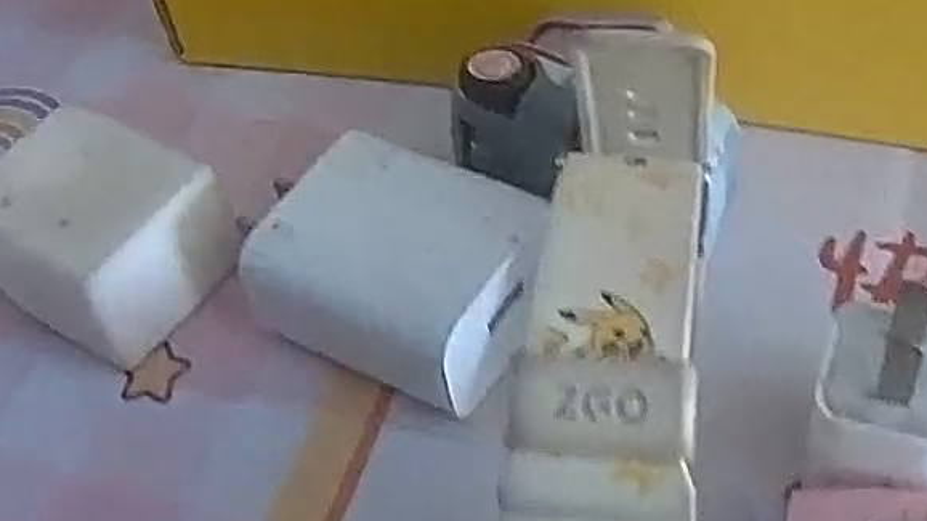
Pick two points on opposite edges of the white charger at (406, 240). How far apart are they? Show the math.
Real size ≈ 4.4 cm
Edge pixels: (345, 369), (444, 162)
Apparent size = √((444 - 345)² + (369 - 162)²) = 229 px
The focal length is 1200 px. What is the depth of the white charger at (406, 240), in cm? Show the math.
Depth = focal length · real size / apparent size = 1200 · 4.4 / 229 = 23.1 cm
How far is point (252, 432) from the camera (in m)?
0.227
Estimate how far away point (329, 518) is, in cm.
21.4
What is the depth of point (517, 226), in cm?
21.9
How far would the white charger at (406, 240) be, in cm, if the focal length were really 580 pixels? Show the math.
Depth = focal length · real size / apparent size = 580 · 4.4 / 229 = 11.1 cm
